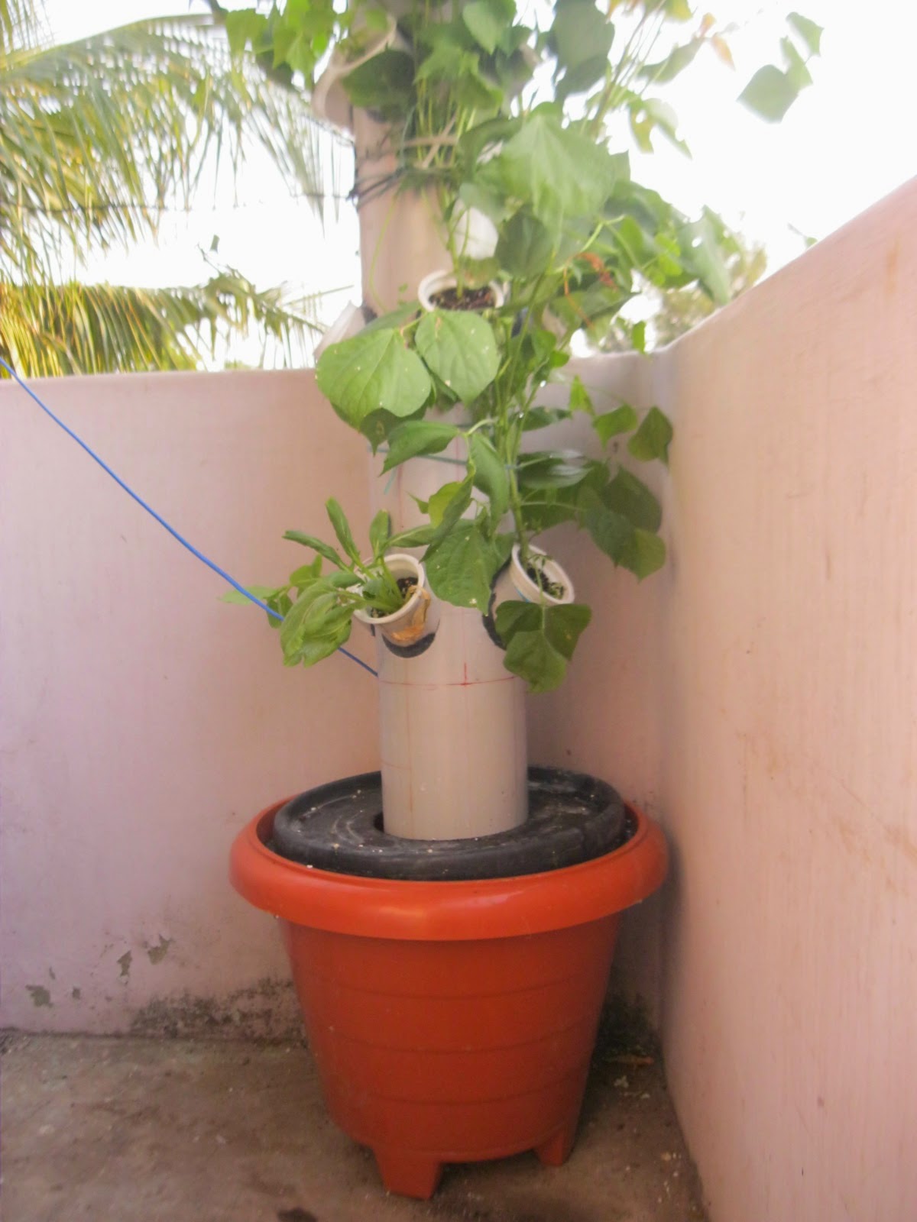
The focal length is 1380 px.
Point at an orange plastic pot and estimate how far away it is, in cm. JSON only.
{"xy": [450, 997], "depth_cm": 148.5}
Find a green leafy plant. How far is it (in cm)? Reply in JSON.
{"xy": [332, 590], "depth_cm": 149.4}
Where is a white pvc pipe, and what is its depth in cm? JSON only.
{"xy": [461, 659], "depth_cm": 160.3}
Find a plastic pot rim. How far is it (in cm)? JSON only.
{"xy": [446, 897], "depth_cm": 144.0}
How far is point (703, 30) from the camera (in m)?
1.517
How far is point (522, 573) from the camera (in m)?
1.548
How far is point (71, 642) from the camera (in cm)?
194.2
